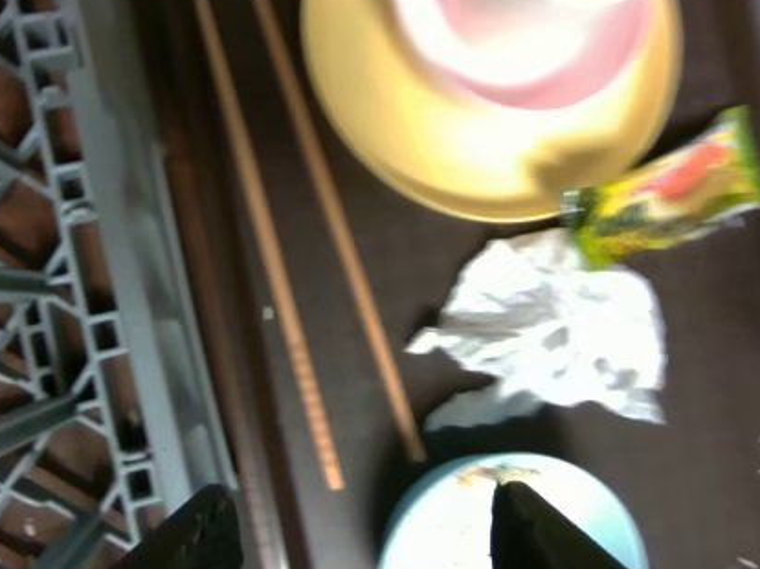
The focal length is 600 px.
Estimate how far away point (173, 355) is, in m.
0.209
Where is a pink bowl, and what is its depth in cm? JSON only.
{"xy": [584, 74], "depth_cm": 26.9}
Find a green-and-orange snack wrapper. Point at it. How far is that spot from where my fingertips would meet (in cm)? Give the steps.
Where the fingertips would meet: at (353, 515), depth ≈ 9.5 cm
Green-and-orange snack wrapper: at (704, 184), depth ≈ 30.8 cm
Forward = object depth - fingertip depth = 30.8 - 9.5 = 21.3 cm
Right of the fingertips ≈ 18.0 cm
Down from the fingertips ≈ -9.6 cm
Straight-line distance = sqrt(forward^2 + right^2 + down^2) = sqrt(21.3^2 + 18.0^2 + (-9.6)^2) = 29.5 cm
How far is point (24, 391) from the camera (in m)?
0.256
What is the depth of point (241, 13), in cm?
28.1
